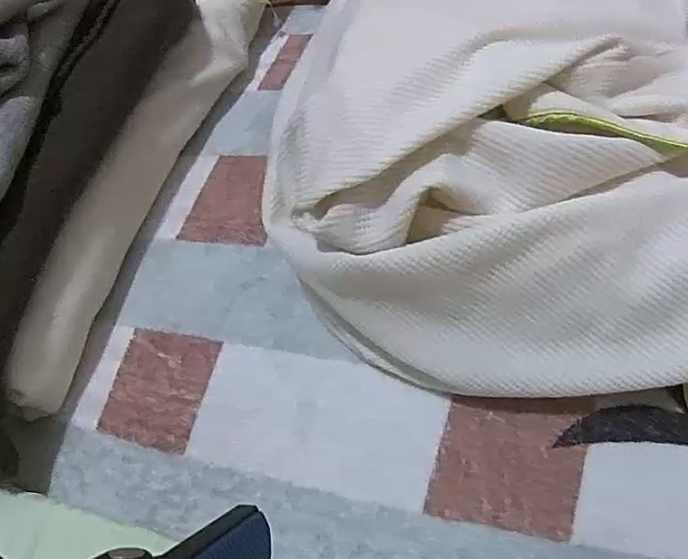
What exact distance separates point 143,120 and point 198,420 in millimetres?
200

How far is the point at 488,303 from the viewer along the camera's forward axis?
0.284 m

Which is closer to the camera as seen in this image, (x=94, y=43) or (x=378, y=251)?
(x=378, y=251)

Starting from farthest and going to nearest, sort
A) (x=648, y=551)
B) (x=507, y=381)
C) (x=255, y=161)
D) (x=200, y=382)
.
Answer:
(x=255, y=161) > (x=200, y=382) > (x=507, y=381) > (x=648, y=551)

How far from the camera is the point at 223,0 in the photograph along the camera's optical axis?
47.9 cm

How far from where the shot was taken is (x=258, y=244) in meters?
0.412

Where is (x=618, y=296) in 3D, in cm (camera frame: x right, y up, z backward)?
(11.4, -0.6, -26.6)

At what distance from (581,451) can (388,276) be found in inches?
4.68

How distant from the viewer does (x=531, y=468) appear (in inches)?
11.40

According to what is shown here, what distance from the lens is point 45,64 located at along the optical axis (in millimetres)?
372

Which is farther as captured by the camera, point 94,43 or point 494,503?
point 94,43

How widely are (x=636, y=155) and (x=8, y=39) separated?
0.338m

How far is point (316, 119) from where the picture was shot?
0.966 ft

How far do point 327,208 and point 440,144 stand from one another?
0.055 metres

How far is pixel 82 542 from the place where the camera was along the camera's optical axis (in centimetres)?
33.0

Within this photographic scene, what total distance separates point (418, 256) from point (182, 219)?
0.719 ft

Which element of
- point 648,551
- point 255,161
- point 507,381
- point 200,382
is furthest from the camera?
point 255,161

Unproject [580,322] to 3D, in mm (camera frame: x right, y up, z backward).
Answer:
(101, -17, -275)

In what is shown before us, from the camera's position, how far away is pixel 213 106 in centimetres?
50.1

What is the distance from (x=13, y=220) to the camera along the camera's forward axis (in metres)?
0.346

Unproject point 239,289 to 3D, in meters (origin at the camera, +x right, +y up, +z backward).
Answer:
(-0.062, -0.005, -0.399)

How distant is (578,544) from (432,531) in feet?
0.219
